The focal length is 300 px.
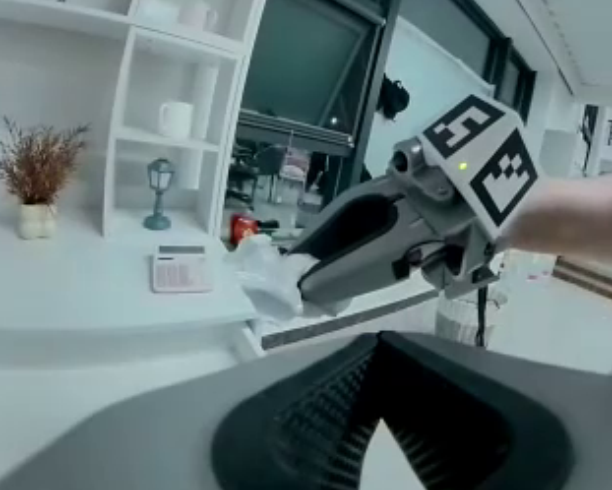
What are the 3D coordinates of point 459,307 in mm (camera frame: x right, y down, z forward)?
(836, 377, 1519)

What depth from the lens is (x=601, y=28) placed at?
147.9 cm

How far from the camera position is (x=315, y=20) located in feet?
4.47

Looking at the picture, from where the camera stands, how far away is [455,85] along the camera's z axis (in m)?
2.05

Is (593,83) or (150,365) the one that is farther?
(593,83)

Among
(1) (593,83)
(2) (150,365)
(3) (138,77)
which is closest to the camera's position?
(2) (150,365)

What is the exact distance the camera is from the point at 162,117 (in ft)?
2.26

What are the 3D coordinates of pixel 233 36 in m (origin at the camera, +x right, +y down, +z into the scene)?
(-0.237, -0.593, 0.740)

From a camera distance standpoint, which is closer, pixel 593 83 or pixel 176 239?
pixel 176 239

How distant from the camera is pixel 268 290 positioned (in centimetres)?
19.5

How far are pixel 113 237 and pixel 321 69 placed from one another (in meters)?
1.39

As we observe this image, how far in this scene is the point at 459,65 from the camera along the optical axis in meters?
2.00

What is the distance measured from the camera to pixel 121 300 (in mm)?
521

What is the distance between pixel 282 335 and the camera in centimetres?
160.1

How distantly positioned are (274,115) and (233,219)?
609 millimetres

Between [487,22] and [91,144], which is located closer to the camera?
[91,144]

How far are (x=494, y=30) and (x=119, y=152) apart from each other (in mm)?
3210

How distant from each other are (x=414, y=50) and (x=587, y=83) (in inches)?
133.56

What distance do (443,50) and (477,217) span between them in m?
2.44

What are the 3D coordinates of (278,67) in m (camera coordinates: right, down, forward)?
(-0.176, -0.926, 1.410)

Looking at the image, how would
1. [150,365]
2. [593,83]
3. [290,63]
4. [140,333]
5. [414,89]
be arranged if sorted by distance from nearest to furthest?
1. [140,333]
2. [150,365]
3. [290,63]
4. [414,89]
5. [593,83]

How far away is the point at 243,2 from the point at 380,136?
1364mm

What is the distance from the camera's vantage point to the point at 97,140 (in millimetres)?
834
